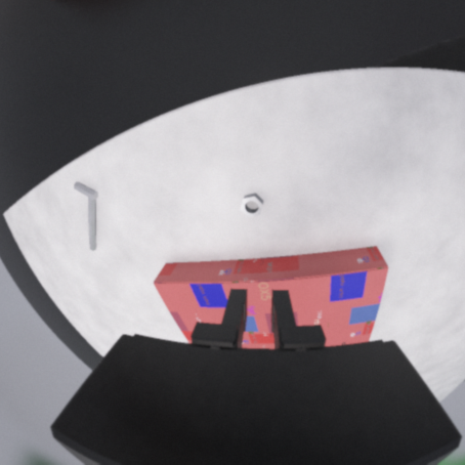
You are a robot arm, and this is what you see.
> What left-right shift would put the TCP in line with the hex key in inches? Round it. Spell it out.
Seven inches to the left
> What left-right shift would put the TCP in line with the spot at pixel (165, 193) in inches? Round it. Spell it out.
Three inches to the left
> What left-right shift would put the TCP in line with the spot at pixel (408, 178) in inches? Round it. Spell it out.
Five inches to the right
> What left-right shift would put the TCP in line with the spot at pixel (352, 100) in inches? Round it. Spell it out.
Three inches to the right
